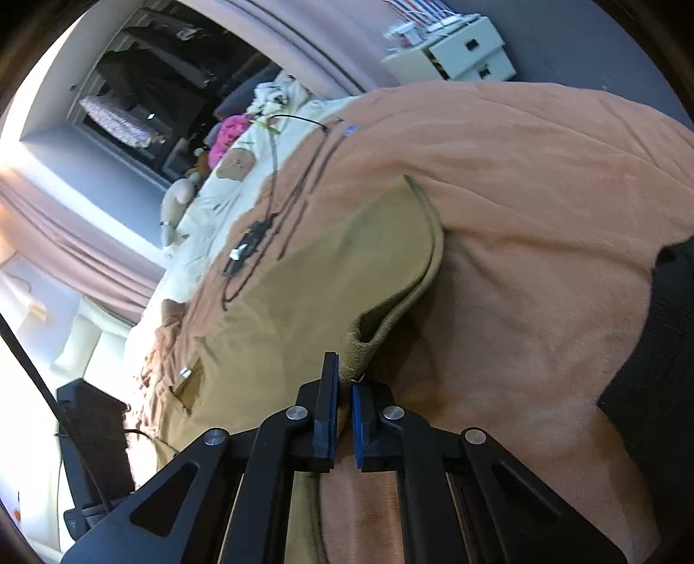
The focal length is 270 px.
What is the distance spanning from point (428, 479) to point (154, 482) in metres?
0.070

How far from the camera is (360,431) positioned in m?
0.079

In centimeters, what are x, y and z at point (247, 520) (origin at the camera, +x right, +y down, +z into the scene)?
(-2.0, 4.8, 4.1)

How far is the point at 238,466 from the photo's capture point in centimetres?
6.7

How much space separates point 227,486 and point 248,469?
0.013 meters

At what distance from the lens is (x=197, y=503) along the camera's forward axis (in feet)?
0.142

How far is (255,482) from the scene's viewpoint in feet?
0.172

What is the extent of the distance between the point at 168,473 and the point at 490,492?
83 mm

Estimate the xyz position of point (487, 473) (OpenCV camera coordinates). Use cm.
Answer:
(3.8, 4.8, 5.4)

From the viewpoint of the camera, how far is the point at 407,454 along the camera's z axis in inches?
2.50

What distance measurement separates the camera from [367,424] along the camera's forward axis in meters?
0.080

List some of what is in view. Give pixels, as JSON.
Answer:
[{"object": "shirt", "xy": [329, 264]}, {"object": "dark garment", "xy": [659, 347]}]

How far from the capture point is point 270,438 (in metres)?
0.069

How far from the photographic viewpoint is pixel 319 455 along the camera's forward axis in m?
0.069
